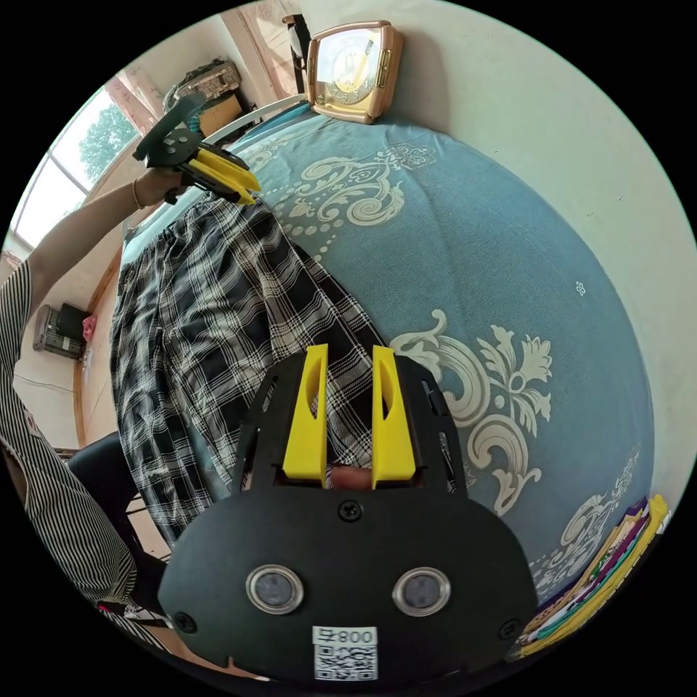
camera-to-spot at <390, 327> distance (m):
0.168
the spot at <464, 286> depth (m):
0.163
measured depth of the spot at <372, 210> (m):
0.198
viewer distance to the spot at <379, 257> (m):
0.183
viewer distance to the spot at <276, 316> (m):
0.182
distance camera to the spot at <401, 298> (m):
0.171
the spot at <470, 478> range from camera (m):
0.132
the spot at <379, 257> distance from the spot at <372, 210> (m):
0.071
